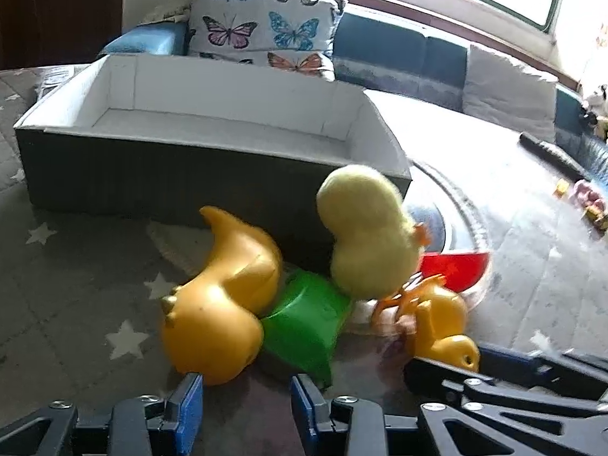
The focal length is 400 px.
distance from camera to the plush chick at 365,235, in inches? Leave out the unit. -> 8.5
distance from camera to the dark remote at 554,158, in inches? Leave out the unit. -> 21.4
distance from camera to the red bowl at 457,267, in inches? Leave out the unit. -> 9.7
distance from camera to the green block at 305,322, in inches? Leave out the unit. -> 7.9
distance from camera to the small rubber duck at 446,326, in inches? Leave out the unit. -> 8.1
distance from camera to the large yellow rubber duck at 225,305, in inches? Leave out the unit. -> 7.2
